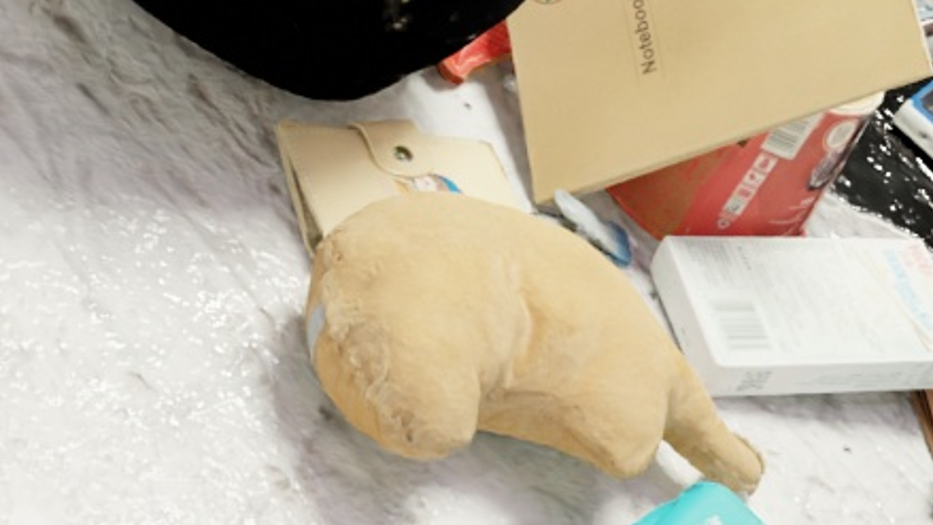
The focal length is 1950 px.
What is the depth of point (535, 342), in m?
0.793
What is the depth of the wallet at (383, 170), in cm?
89.9
